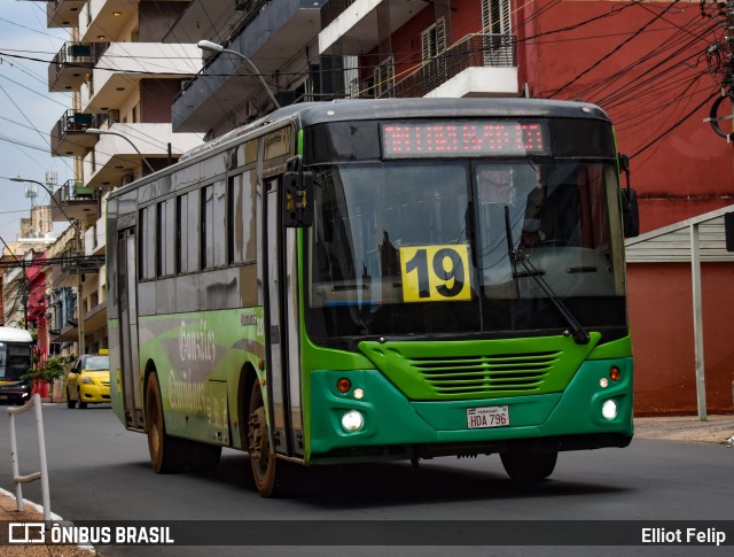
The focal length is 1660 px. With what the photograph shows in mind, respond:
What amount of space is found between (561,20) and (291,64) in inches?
639

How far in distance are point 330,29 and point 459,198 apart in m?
27.4

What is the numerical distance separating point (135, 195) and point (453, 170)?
722cm

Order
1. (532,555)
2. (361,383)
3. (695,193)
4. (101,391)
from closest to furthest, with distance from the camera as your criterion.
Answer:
1. (532,555)
2. (361,383)
3. (695,193)
4. (101,391)

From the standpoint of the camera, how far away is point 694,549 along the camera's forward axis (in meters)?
9.73

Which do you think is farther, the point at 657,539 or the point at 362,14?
the point at 362,14

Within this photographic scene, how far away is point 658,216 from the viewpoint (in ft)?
105

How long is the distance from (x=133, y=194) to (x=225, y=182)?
14.3 ft

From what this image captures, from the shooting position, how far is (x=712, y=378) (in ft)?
91.1

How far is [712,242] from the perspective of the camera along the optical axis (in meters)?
27.7

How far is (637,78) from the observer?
1257 inches

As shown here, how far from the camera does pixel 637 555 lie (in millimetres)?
9539

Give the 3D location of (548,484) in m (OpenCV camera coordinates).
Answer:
(1.60, 1.80, 14.56)

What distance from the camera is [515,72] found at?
1264 inches

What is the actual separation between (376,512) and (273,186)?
9.89 feet

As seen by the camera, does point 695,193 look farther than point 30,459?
Yes

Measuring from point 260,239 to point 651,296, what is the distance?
14.8 metres

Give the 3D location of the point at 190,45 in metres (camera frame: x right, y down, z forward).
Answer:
(-7.25, -9.59, 68.31)

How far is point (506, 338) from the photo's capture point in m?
12.9

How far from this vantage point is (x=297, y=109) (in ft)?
45.6

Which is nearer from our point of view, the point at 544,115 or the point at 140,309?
the point at 544,115

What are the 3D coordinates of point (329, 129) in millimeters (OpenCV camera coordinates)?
(-293, -1174, 13055)

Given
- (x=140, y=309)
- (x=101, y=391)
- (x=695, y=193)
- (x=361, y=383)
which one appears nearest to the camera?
(x=361, y=383)
